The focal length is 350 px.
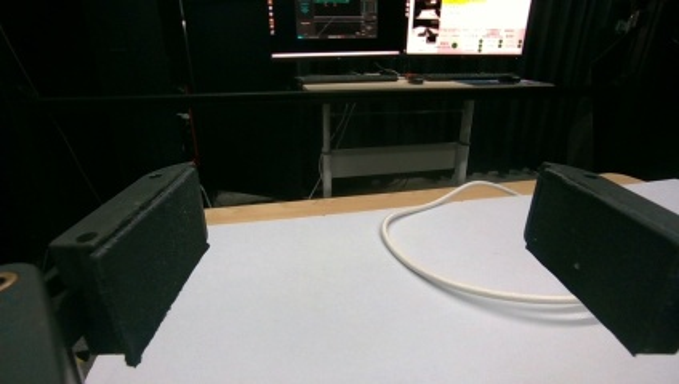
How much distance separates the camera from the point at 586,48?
7.618 feet

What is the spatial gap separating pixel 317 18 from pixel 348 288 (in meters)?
1.522

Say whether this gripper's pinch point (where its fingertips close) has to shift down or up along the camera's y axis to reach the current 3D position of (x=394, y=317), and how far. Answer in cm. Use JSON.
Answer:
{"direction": "down", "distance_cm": 10.2}

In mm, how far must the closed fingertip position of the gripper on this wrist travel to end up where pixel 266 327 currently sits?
209

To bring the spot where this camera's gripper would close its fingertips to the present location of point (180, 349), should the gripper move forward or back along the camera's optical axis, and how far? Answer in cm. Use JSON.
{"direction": "forward", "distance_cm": 14.5}

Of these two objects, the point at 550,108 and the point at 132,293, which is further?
the point at 550,108

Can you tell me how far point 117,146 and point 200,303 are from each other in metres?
1.289

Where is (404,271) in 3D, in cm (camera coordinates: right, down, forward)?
(6.5, 8.0, 35.0)

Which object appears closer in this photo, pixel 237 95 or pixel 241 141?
pixel 237 95

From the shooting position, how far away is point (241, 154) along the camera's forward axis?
2058 millimetres

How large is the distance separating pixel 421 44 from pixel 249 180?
1221mm

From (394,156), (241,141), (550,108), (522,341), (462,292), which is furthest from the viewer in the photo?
(550,108)

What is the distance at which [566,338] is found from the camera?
10.37 inches

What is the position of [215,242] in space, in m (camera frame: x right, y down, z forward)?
(-0.146, 0.059, 0.406)

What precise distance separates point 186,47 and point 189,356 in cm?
198.3

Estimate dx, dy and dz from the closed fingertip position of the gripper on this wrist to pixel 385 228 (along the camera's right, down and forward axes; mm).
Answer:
(45, 41, 307)

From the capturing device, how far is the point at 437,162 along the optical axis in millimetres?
1895

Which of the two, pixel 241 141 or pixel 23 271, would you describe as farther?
pixel 241 141

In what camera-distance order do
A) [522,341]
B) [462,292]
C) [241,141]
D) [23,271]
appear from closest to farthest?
[23,271]
[522,341]
[462,292]
[241,141]

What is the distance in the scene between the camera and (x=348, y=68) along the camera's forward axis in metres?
1.750

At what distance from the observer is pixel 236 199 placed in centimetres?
222.0

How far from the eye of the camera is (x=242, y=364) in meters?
0.246

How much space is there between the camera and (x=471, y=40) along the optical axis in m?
1.713

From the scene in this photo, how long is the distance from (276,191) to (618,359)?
1.921 m

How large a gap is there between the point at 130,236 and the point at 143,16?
59.25 inches

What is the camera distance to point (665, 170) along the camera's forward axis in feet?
4.325

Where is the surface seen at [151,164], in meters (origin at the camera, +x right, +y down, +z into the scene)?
(-0.758, -0.114, 1.392)
